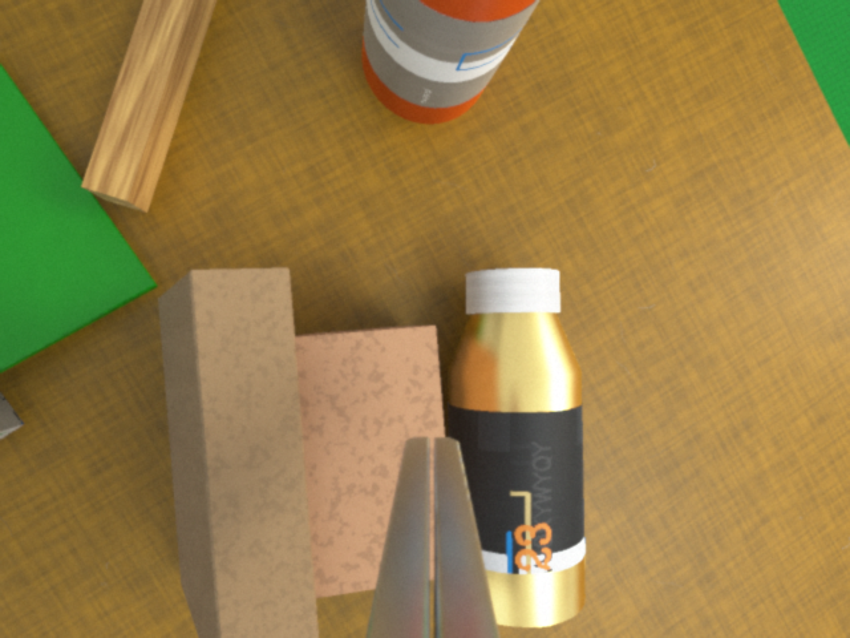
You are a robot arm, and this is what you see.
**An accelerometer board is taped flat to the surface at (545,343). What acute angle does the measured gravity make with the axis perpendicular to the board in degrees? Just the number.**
27

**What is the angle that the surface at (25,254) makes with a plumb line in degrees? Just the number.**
76

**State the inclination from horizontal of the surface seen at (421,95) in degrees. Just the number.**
90

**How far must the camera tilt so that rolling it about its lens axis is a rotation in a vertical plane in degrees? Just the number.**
81

